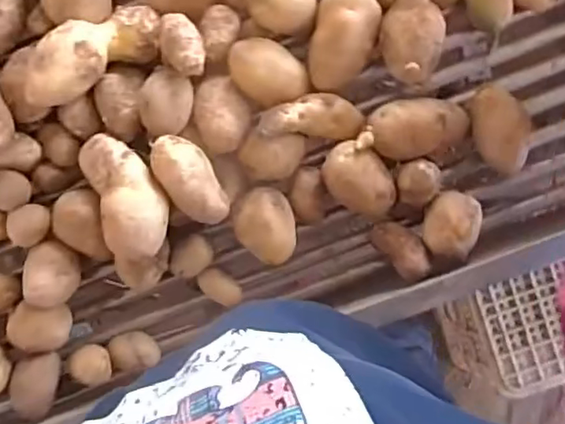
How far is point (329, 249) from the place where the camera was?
0.67m

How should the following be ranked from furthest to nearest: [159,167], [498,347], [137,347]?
[498,347] → [137,347] → [159,167]

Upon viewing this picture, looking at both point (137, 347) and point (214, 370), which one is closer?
point (214, 370)

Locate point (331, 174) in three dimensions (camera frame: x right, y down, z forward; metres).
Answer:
(0.050, -0.038, 0.609)

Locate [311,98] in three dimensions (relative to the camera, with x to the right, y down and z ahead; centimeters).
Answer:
(3.0, -11.6, 61.3)

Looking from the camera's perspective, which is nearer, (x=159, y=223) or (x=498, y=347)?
(x=159, y=223)

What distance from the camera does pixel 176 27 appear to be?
58.7cm

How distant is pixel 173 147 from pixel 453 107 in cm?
29.2

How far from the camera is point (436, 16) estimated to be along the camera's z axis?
1.976 ft

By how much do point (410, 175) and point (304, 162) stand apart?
0.370 feet

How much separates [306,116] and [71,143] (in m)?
0.25

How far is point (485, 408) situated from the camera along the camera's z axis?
1485 mm

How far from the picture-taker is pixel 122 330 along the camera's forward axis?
653mm

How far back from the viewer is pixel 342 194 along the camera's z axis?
60.8cm

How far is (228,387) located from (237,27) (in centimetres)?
40.5

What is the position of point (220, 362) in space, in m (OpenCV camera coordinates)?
(-0.040, 0.097, 0.386)

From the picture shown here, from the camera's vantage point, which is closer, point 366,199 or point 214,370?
point 214,370

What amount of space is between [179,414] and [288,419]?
0.07 metres

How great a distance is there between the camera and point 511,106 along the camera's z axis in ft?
1.99

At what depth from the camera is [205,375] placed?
1.243ft

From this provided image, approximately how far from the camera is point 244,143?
24.00 inches

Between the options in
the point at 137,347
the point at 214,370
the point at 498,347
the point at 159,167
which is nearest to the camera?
the point at 214,370

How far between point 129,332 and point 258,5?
1.203 feet
